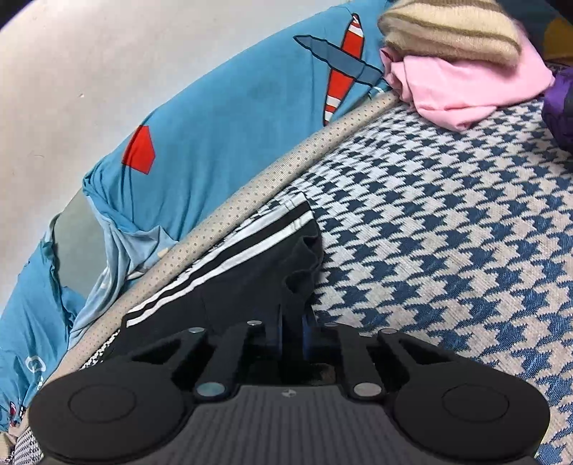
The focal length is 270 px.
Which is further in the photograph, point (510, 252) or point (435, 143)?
point (435, 143)

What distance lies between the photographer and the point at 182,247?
303 mm

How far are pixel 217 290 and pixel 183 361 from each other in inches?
6.40

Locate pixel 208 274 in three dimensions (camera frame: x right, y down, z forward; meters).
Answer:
(-0.078, 0.026, 0.250)

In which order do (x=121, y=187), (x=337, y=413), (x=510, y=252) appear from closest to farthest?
(x=337, y=413), (x=510, y=252), (x=121, y=187)

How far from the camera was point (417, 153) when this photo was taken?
214 mm

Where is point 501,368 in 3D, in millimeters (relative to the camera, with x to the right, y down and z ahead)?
(100, 57, 86)

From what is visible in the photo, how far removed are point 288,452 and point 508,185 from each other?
203 millimetres

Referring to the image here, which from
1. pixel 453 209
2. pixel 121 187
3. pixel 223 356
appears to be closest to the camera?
pixel 223 356

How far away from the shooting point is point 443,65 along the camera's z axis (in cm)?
21.7

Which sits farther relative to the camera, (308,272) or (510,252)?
(308,272)

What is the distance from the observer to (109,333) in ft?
0.980

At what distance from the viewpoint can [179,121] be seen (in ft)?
0.949

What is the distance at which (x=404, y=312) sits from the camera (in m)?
0.138

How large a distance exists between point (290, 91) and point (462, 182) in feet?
0.817

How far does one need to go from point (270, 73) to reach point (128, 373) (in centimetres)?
35.8

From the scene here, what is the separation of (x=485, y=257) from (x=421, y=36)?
27.8cm

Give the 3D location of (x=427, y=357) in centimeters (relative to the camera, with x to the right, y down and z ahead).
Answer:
(4.4, 3.5, 7.1)

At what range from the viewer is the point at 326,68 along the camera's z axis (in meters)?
0.309

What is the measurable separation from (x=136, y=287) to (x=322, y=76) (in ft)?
1.236

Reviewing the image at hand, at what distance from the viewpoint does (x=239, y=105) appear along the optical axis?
301mm

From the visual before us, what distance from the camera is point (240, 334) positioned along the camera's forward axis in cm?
8.7
